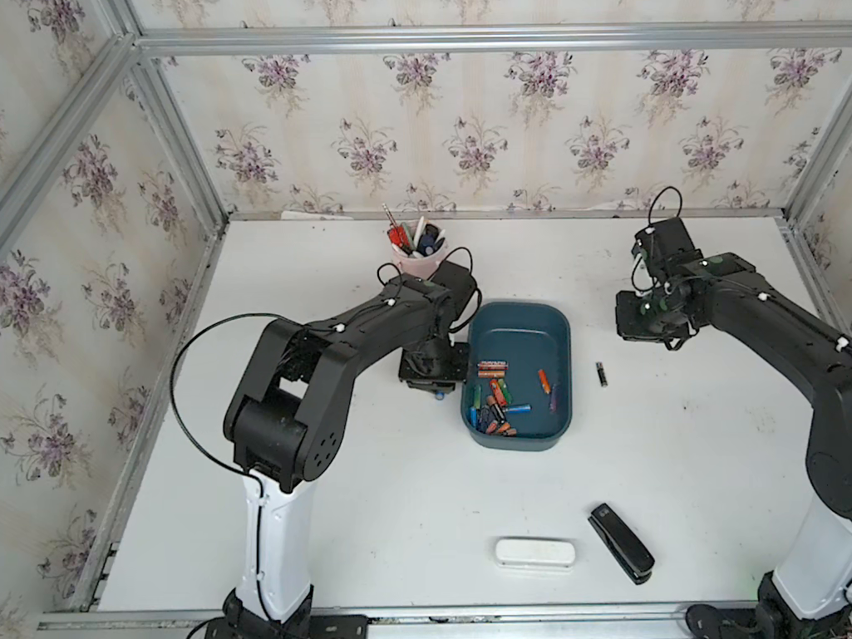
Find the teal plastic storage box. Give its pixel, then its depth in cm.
(539, 375), 98.7 cm
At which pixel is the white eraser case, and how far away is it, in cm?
(539, 552), 79.0 cm
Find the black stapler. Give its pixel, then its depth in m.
(621, 544), 0.793 m
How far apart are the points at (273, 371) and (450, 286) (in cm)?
31.8
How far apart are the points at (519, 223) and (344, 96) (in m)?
0.415
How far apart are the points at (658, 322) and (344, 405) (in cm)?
43.5
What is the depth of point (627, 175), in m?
1.222
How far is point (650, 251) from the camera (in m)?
0.773
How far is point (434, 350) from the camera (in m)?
0.824
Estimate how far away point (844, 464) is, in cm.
49.2
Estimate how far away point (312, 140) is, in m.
1.135
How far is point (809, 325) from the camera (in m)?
0.566
